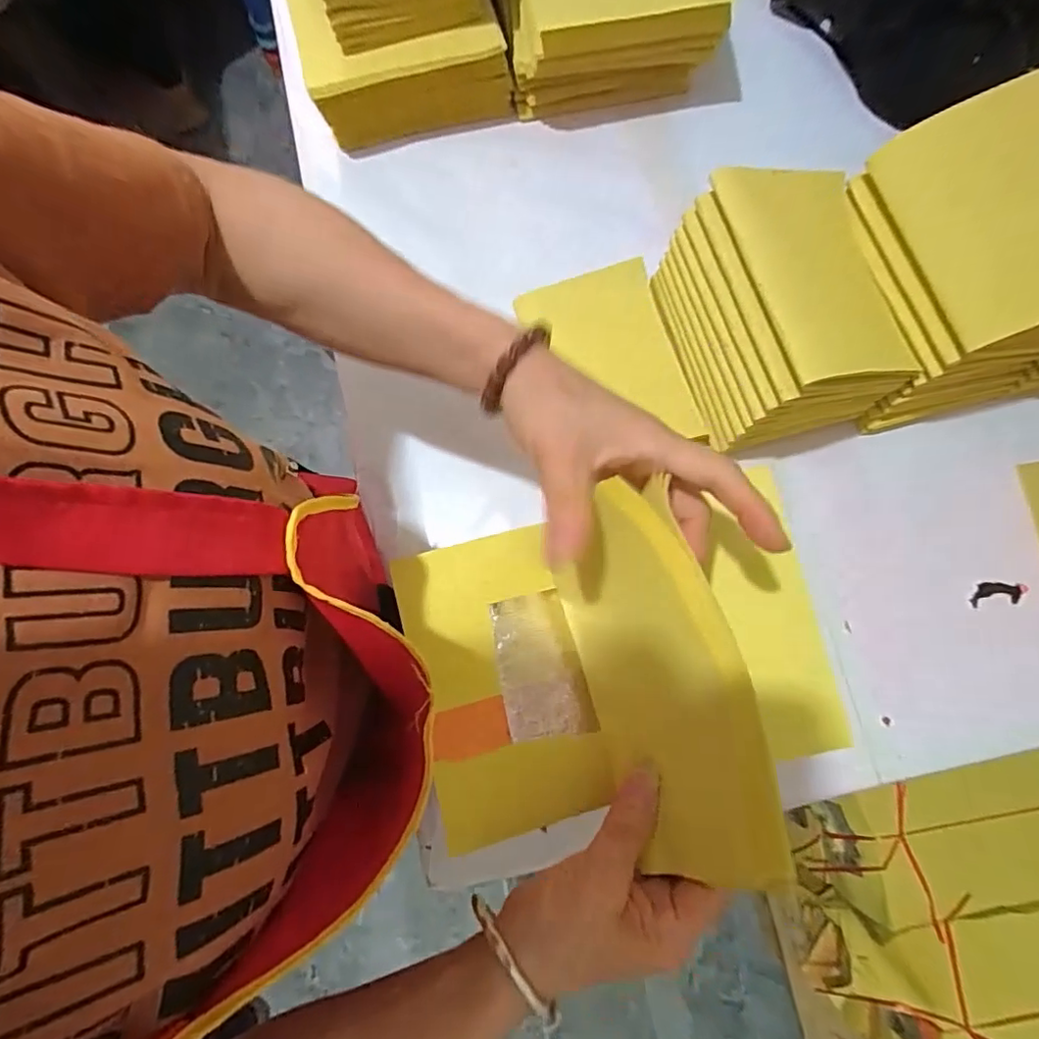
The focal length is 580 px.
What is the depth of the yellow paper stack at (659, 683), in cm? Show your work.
Edges: (608, 478), (732, 889)
Physical span ≈ 19.2 cm
Span in the image = sqrt((732 - 608)^2 + (889 - 478)^2) = 429 px
Depth = focal length * physical span / span in the image = 580 * 19.2 / 429 = 26.0 cm
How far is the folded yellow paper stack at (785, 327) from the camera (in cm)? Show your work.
Edges: (721, 168), (823, 429)
Physical span ≈ 20.2 cm
Span in the image = sqrt((823 - 721)^2 + (429 - 168)^2) = 280 px
Depth = focal length * physical span / span in the image = 580 * 20.2 / 280 = 41.8 cm
